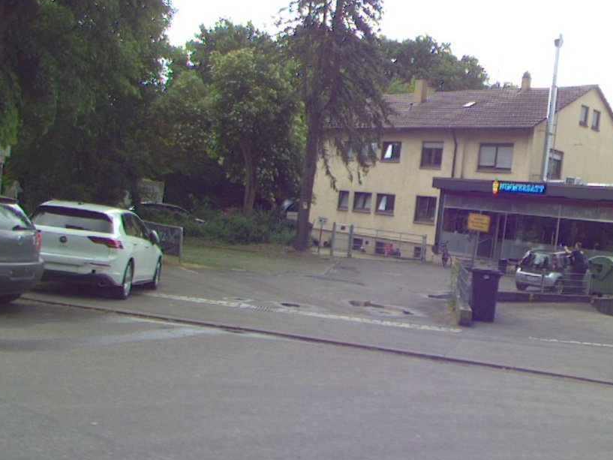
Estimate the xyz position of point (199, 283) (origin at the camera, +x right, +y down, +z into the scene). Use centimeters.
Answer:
(-227, 114, 1699)

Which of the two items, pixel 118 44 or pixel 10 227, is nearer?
pixel 10 227

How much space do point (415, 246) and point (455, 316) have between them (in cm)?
2278

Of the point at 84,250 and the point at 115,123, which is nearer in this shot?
the point at 84,250

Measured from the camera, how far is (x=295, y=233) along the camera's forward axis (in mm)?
31683

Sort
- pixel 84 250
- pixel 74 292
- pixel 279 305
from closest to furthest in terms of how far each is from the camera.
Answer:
pixel 84 250
pixel 74 292
pixel 279 305

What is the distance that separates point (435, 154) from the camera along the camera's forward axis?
124ft

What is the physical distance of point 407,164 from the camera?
39.2 m

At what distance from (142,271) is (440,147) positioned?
85.6 ft

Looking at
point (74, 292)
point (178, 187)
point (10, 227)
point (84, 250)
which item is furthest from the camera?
point (178, 187)

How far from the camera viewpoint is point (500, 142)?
34430 mm

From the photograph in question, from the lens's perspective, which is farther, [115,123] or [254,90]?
[115,123]

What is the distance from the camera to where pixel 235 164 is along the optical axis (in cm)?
3579

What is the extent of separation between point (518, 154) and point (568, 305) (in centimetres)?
1368

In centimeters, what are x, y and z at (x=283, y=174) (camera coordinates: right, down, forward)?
(-90, -241, 3447)

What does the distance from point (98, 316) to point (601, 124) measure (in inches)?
1236

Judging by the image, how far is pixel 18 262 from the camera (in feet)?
33.5

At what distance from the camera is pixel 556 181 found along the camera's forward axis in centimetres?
3206

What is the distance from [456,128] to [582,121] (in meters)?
6.31

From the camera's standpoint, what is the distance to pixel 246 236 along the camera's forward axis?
102ft

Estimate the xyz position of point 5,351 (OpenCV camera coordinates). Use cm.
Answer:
(-291, 117, 792)

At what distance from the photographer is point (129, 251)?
12592 millimetres

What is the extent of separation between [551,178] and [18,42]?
2315 cm
